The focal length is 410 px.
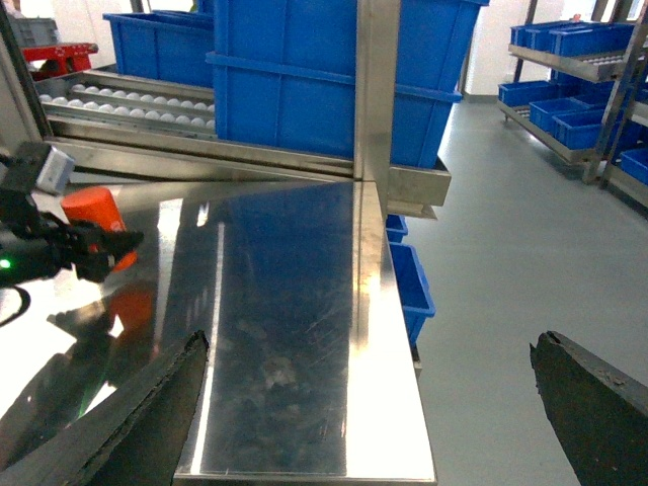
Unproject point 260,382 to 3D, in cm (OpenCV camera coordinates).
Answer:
(-6.1, 11.2, 35.0)

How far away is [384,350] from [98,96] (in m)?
1.066

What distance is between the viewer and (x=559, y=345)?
0.088 m

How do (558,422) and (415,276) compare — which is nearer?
(558,422)

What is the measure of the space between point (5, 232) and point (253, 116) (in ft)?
1.715

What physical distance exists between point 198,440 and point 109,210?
0.271 m

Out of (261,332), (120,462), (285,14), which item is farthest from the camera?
(285,14)

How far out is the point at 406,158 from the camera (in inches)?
32.41

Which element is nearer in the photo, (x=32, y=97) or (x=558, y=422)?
(x=558, y=422)

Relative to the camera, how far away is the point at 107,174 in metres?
0.787

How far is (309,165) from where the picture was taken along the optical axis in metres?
0.791

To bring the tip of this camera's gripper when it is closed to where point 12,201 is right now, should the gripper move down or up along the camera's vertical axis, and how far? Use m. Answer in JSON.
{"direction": "up", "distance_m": 0.069}

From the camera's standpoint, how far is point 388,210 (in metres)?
0.850

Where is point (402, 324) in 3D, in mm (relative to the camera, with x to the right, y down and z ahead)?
(73, 73, 416)

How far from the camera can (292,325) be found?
414 millimetres

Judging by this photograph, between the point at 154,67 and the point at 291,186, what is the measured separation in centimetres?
75.6

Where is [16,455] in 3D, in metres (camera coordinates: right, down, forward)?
(-0.229, 0.148, 0.296)

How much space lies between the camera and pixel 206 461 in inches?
11.32

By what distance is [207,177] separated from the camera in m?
0.777

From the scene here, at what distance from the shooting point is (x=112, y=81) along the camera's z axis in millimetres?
1141

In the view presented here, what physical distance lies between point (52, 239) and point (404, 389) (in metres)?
0.365

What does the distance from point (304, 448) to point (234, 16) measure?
0.717 m

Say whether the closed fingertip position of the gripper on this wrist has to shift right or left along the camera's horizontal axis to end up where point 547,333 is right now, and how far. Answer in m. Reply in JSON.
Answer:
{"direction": "right", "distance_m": 0.041}

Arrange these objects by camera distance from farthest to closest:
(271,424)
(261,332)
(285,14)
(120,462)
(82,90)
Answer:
(82,90), (285,14), (261,332), (271,424), (120,462)

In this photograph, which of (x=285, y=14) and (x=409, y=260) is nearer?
(x=285, y=14)

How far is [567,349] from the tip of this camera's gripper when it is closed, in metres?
0.044

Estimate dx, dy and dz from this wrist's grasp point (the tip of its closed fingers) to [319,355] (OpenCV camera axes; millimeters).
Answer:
(-20, 73, 277)
